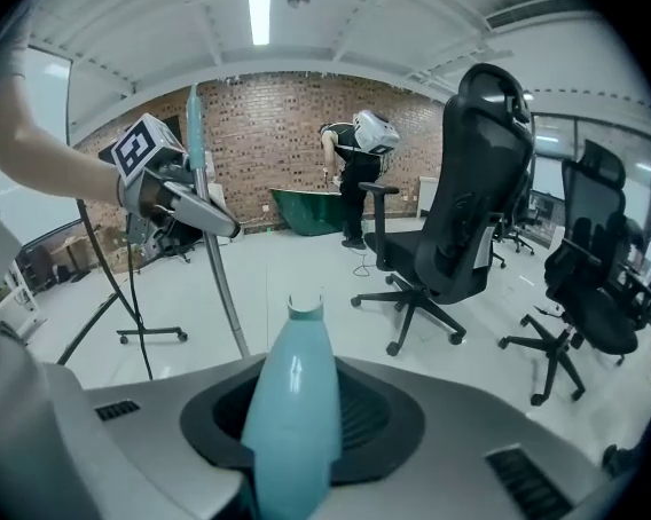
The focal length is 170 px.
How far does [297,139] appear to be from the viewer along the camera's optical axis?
2.25m

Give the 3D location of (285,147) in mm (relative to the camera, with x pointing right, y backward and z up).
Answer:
(-534, -2251, 1649)

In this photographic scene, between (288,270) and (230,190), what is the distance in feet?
5.64

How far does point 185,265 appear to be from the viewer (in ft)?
5.49

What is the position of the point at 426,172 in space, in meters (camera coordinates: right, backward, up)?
(1.996, -3.026, 1.707)

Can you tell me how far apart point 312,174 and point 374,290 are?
6.756 ft

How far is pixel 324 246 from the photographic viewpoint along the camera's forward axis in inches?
79.75

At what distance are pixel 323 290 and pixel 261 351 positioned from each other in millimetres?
622

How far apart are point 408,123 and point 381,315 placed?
3343 mm

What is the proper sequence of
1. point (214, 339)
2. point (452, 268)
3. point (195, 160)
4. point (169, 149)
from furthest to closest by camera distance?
point (214, 339), point (452, 268), point (195, 160), point (169, 149)

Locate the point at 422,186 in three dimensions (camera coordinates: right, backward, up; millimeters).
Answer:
(1867, -3051, 1416)

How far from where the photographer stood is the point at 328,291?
1.25 metres

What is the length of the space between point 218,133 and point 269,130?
0.74m

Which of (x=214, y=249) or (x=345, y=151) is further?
(x=345, y=151)

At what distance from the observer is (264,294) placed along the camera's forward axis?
1.21 meters

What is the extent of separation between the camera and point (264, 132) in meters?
2.07

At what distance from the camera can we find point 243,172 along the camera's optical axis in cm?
222.5

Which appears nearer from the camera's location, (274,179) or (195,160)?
(195,160)

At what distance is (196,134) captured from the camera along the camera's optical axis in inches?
6.07

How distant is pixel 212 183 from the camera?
1944mm

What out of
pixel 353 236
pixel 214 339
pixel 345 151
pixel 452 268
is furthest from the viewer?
pixel 353 236

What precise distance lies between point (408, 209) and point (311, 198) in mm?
2163

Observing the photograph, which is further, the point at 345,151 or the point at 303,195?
the point at 303,195
